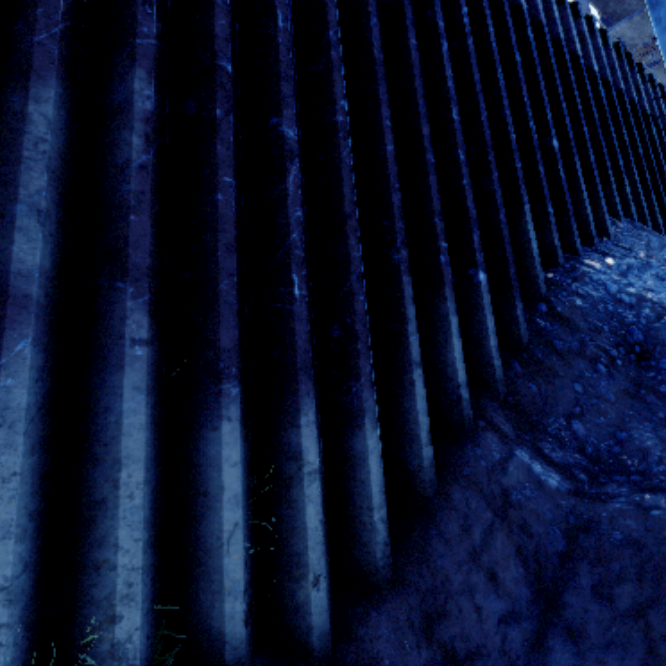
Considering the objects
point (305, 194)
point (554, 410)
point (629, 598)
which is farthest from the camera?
point (554, 410)

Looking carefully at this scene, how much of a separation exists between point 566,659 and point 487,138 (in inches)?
172

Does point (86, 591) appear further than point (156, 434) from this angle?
No

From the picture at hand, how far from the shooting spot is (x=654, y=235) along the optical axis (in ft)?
24.4

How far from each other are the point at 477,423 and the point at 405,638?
5.32ft

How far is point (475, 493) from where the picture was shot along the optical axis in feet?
12.4

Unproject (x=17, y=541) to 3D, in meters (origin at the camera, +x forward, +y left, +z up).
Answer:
(2.27, 1.20, -0.78)

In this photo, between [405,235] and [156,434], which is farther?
[405,235]

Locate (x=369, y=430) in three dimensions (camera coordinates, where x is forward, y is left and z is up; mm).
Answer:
(3577, -226, -581)

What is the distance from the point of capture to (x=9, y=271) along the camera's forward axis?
2414 millimetres

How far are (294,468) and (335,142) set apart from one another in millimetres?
2261

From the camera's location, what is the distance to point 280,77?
12.3 feet

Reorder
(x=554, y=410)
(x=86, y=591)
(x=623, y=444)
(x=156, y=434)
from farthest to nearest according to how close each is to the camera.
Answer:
(x=554, y=410)
(x=623, y=444)
(x=156, y=434)
(x=86, y=591)

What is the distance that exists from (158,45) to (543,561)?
12.1 ft

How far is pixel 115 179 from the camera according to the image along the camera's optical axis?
9.41 ft

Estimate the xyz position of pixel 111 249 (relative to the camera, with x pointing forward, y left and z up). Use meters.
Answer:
(2.78, 1.08, 0.42)

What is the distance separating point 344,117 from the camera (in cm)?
410

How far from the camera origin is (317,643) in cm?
302

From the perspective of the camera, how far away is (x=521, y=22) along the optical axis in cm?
694

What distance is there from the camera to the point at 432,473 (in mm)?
3864

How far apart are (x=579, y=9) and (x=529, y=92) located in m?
3.17

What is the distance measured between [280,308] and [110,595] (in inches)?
64.8

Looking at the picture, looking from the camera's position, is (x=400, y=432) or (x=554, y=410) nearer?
(x=400, y=432)
